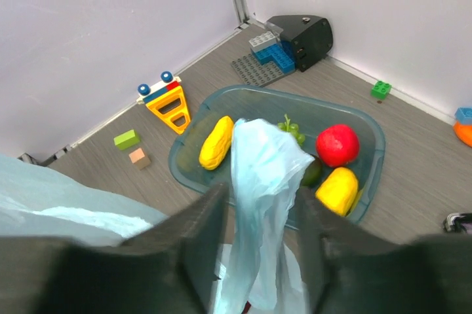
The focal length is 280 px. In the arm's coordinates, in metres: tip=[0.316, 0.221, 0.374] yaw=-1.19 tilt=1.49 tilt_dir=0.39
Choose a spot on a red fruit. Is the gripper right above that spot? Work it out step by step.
Red fruit: at (337, 145)
Spot straight below the gripper: (258, 189)
Error right in the image ≈ 0.088 m
Error up in the image ≈ 0.231 m
Image right, in the arm's axes = (cos(yaw), sin(yaw)) = (cos(-1.19), sin(-1.19)) = (0.372, -0.928)
Image up, in the arm's axes = (-sin(yaw), cos(yaw)) = (0.928, 0.372)
Move = error right · image right + error up · image up = 0.088 · (0.372, -0.928) + 0.231 · (0.928, 0.372) = (0.247, 0.004) m
Goal = tip + move = (0.316, 0.221) + (0.247, 0.004) = (0.563, 0.225) m
Distance to move = √(0.247² + 0.004²) = 0.247 m
Lined up (within 0.02 m)? 0.247 ≥ 0.02, so no
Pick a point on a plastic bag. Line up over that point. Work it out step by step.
Plastic bag: at (271, 161)
Spot straight below the gripper: (258, 189)
Error right in the image ≈ 0.009 m
Error up in the image ≈ 0.011 m
Image right, in the arm's axes = (cos(yaw), sin(yaw)) = (cos(-1.19), sin(-1.19)) = (0.372, -0.928)
Image up, in the arm's axes = (-sin(yaw), cos(yaw)) = (0.928, 0.372)
Move = error right · image right + error up · image up = 0.009 · (0.372, -0.928) + 0.011 · (0.928, 0.372) = (0.014, -0.004) m
Goal = tip + move = (0.316, 0.221) + (0.014, -0.004) = (0.330, 0.217) m
Distance to move = √(0.014² + (-0.004)²) = 0.015 m
Lined up already (within 0.02 m)? 0.015 < 0.02, so yes
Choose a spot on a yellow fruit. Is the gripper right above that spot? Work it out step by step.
Yellow fruit: at (215, 147)
Spot straight below the gripper: (258, 189)
Error right in the image ≈ -0.146 m
Error up in the image ≈ 0.274 m
Image right, in the arm's axes = (cos(yaw), sin(yaw)) = (cos(-1.19), sin(-1.19)) = (0.372, -0.928)
Image up, in the arm's axes = (-sin(yaw), cos(yaw)) = (0.928, 0.372)
Move = error right · image right + error up · image up = -0.146 · (0.372, -0.928) + 0.274 · (0.928, 0.372) = (0.200, 0.237) m
Goal = tip + move = (0.316, 0.221) + (0.200, 0.237) = (0.516, 0.458) m
Distance to move = √(0.200² + 0.237²) = 0.310 m
Lined up (within 0.02 m)? 0.310 ≥ 0.02, so no
